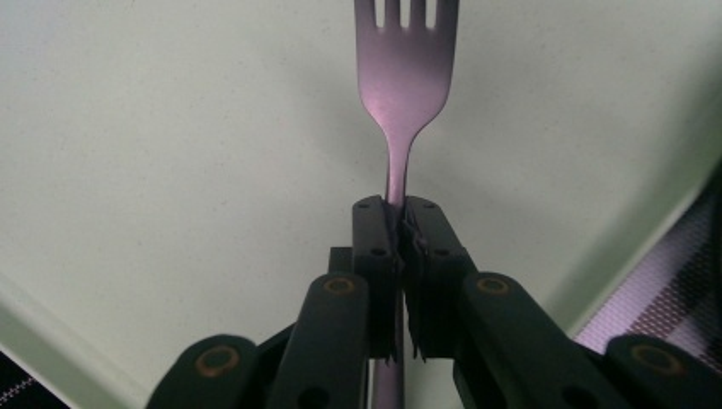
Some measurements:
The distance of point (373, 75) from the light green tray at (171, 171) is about 4.0 in.
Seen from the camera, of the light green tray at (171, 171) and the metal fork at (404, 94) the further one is the light green tray.
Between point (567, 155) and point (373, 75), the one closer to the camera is point (373, 75).
